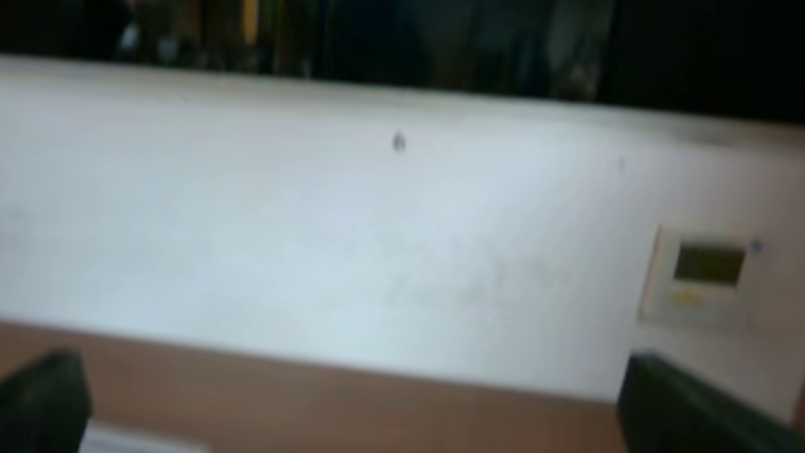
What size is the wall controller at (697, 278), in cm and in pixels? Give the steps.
Physical size ≈ 12.7 cm
Endpoints: (650, 272), (752, 286)
Apparent size = √((752 - 650)² + (286 - 272)²) = 103 px
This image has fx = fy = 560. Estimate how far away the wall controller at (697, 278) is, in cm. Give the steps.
Distance from the camera = focal length × physical size / apparent size = 560 × 12.7 / 103 = 69.0 cm
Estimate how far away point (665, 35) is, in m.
0.678
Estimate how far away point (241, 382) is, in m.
0.744
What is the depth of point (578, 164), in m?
0.688
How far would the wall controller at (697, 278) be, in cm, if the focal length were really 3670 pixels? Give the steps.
Distance from the camera = focal length × physical size / apparent size = 3670 × 12.7 / 103 = 452.5 cm
